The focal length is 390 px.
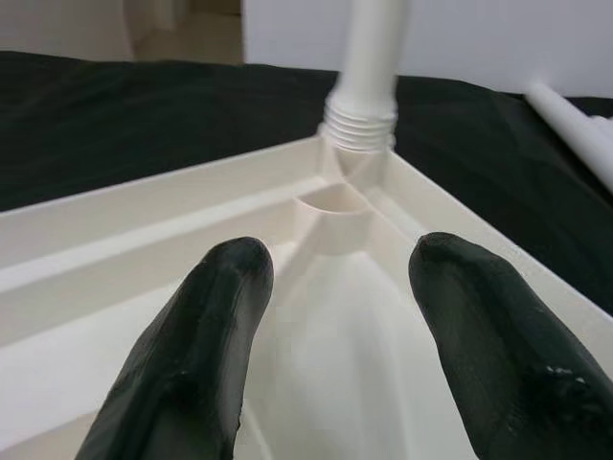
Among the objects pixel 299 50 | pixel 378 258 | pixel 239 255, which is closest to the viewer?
pixel 239 255

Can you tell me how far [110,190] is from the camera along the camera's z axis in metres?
0.209

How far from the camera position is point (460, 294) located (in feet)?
0.248

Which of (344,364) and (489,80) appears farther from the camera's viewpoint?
(489,80)

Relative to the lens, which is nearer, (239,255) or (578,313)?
(239,255)

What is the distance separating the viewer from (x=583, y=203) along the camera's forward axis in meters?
0.301

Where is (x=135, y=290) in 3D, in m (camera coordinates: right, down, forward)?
(-0.085, 0.030, 0.185)

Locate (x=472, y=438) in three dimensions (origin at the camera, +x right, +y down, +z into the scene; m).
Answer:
(0.030, 0.038, 0.069)

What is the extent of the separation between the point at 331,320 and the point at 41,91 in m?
0.335

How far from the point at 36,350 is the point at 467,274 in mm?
171

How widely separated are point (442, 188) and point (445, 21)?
227 mm

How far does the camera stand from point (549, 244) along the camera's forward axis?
255 millimetres

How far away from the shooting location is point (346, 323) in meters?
0.188

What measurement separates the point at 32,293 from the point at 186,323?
154 millimetres

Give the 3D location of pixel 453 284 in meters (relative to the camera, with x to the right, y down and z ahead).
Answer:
(0.030, 0.012, 0.079)

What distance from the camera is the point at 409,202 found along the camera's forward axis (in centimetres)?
26.6

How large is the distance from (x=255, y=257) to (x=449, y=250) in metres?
0.043

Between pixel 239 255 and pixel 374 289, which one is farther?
pixel 374 289

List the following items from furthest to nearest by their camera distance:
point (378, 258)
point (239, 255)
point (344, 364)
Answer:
point (378, 258) → point (344, 364) → point (239, 255)

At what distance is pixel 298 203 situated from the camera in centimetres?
23.8

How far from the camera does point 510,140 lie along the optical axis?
1.214 feet

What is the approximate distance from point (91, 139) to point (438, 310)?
28.9cm

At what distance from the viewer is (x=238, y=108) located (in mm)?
352
